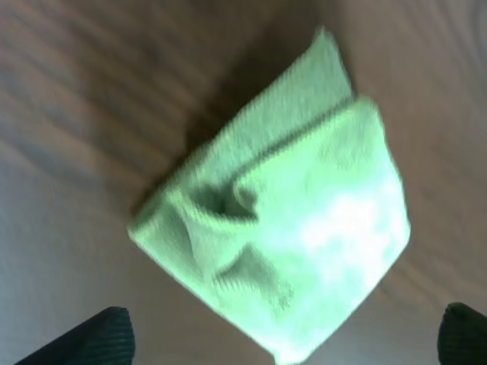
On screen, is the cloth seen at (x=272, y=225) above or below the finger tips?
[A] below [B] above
B

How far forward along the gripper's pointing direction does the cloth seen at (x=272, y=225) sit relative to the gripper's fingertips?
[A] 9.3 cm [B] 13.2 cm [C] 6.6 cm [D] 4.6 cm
A

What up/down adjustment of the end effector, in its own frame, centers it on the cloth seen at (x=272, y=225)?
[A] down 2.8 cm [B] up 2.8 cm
A

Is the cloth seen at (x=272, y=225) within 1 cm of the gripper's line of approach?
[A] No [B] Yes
A

